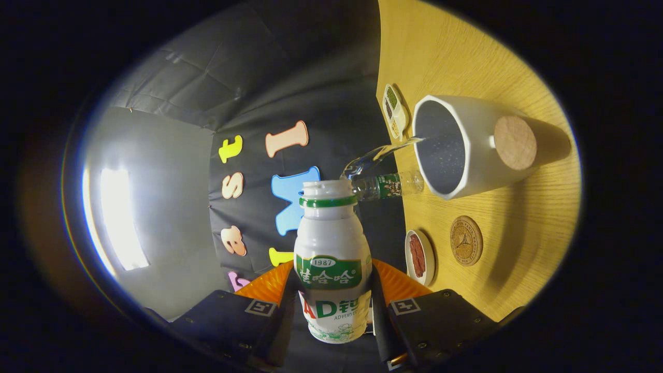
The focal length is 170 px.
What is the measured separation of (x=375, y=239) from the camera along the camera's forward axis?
761 mm

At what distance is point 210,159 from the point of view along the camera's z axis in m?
1.081

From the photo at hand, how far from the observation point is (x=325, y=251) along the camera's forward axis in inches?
3.70

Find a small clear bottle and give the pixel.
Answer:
(388,185)

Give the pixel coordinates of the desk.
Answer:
(523,259)

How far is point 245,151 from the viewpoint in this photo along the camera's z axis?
97.9cm

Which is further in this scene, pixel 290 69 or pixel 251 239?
pixel 251 239

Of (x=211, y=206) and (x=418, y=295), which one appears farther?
(x=211, y=206)

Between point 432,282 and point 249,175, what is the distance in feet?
3.558

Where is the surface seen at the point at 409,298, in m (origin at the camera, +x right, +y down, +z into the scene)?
(0.038, 0.062, 0.065)

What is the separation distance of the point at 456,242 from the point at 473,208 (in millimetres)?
91

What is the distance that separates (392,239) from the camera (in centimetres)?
74.2

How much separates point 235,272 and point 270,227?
1.934 ft

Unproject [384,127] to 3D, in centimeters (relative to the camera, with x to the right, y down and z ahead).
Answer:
(24.2, -38.1, 78.2)

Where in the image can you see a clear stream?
[378, 155]

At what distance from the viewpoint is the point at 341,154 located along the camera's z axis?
828mm

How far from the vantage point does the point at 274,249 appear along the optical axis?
90.0 centimetres

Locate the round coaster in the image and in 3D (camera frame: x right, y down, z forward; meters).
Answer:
(465, 241), at (0.209, 0.089, 0.206)

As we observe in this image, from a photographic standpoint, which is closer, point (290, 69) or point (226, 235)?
point (290, 69)

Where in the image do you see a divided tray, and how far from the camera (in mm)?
(394,110), 429 mm

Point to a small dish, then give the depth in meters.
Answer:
[418, 256], 0.395 meters

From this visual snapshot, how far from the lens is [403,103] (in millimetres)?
363

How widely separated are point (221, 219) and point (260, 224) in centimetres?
39.0
